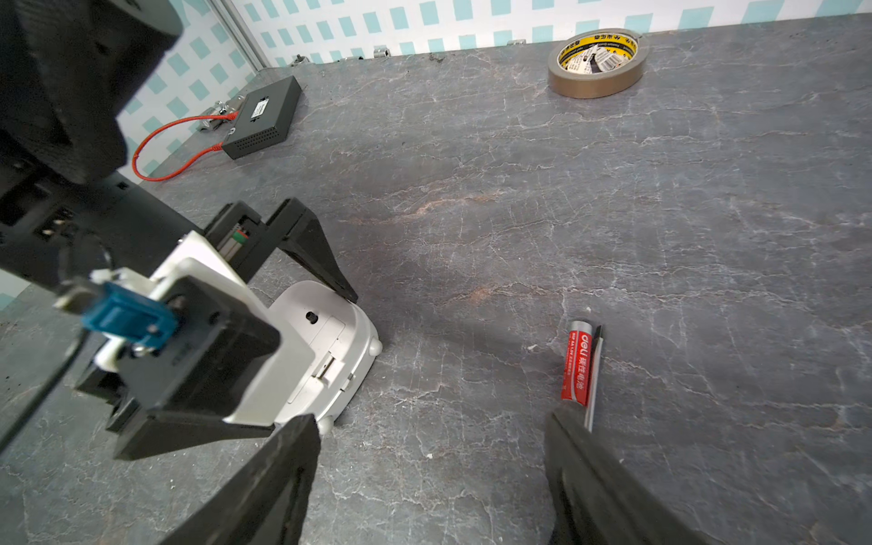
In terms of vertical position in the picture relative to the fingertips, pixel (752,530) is further down.
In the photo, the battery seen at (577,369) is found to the right of the gripper.
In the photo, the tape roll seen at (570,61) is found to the right of the gripper.
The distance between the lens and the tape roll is 0.363 meters.
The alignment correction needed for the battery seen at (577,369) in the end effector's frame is 0.089 meters right and 0.050 meters down.
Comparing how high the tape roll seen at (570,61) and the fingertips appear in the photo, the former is higher.
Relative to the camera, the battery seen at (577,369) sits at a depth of 0.187 meters.
